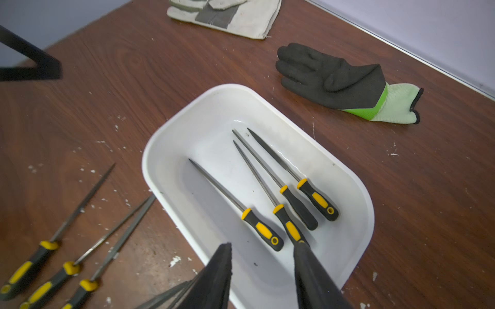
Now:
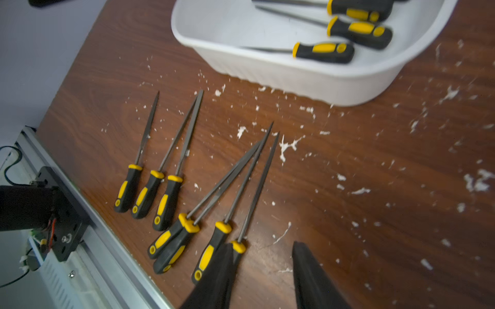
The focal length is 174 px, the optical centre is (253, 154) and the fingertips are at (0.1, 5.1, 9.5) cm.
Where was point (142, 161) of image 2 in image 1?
[62, 238]
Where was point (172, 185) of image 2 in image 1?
[81, 294]
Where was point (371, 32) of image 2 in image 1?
[297, 240]
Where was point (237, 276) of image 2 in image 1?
out of view
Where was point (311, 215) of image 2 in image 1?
out of view
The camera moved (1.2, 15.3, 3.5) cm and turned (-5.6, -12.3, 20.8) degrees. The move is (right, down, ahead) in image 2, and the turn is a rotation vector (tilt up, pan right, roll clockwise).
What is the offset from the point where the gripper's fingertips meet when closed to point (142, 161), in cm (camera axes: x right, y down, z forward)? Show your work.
Same point in image 1: (62, 238)
Lens distortion: small
Corrected for the turn = (62, 238) rotated by (5.6, 12.3, -20.8) degrees = (164, 250)
Parallax in y = 250 - 161 = 89 px
Pixels from centre = 250 - 154 = 96 px
Depth = (focal length * move down - pixels from centre * move ahead) / parallax = (174 * 15.3 - 96 * 3.5) / 89 = (2662.2 - 336) / 89 = 2326.2 / 89 = 26.1 cm
Right of the camera ~ -16.7 cm
Down from the camera ~ 0.9 cm
Offset = (right, down, depth) - fingertips = (-16.7, 0.9, 26.1) - (0.1, 5.1, 9.5) = (-16.8, -4.2, 16.6) cm
Would the fingertips close on that exact spot? no
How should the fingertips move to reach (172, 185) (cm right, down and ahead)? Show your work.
Same point in image 1: (81, 294)
Lens distortion: small
Corrected for the turn = (81, 294) rotated by (5.6, 12.3, -20.8) degrees = (194, 288)
Parallax in y = 288 - 185 = 103 px
Pixels from centre = 288 - 154 = 134 px
Depth = (focal length * move down - pixels from centre * move ahead) / parallax = (174 * 15.3 - 134 * 3.5) / 103 = (2662.2 - 469) / 103 = 2193.2 / 103 = 21.3 cm
Right of the camera ~ -10.1 cm
Down from the camera ~ 3.5 cm
Offset = (right, down, depth) - fingertips = (-10.1, 3.5, 21.3) - (0.1, 5.1, 9.5) = (-10.2, -1.6, 11.8) cm
Would the fingertips close on that exact spot? no
